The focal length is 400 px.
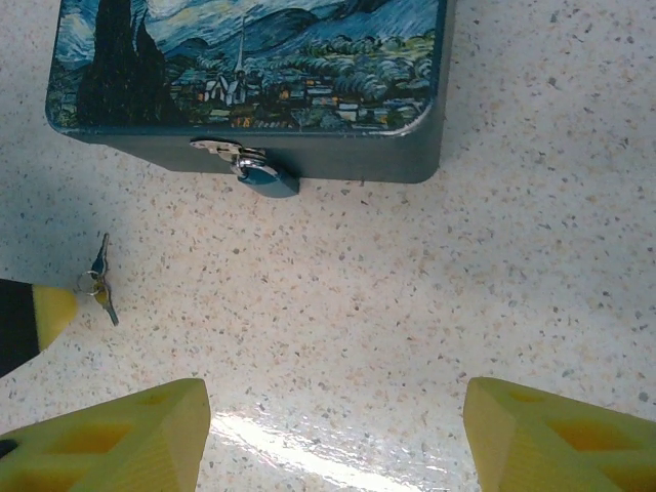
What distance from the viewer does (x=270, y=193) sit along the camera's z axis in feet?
0.705

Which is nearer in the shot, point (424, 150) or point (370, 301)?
point (424, 150)

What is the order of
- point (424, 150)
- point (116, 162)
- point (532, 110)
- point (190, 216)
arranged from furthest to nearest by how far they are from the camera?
point (116, 162), point (190, 216), point (532, 110), point (424, 150)

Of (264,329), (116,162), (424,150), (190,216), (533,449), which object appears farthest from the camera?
(116,162)

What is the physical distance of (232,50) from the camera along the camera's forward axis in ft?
0.500

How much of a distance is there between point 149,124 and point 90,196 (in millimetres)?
137

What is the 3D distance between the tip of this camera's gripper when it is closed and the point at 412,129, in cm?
8.6

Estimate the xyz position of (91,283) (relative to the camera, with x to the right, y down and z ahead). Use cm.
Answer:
(-15.5, 2.2, 25.9)

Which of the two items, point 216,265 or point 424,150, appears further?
point 216,265

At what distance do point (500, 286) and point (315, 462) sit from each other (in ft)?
0.420

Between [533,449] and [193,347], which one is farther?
[193,347]

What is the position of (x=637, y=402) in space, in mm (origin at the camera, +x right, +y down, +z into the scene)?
(128, 64, 166)

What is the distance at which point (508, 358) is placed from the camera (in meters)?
0.182

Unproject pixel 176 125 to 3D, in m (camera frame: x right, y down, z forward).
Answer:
(-0.060, -0.049, 0.157)

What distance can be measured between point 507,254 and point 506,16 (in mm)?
117

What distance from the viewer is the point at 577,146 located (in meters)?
0.181

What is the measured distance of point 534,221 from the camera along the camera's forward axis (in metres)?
0.184

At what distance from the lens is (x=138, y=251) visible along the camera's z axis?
25.0cm

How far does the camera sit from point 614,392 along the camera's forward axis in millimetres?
168

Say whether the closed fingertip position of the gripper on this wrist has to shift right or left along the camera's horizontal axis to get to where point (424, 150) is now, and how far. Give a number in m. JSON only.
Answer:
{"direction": "right", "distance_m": 0.036}

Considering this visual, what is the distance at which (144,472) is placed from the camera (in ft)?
0.215

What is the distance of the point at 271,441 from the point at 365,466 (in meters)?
0.052

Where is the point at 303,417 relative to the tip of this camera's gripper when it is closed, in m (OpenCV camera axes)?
(-0.015, 0.053, 0.116)

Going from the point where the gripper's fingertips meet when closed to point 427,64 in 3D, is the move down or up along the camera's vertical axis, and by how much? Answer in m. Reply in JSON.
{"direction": "up", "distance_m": 0.095}

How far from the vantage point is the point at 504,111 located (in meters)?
0.192

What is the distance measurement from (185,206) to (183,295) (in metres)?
0.054

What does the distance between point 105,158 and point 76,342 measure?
0.403 ft
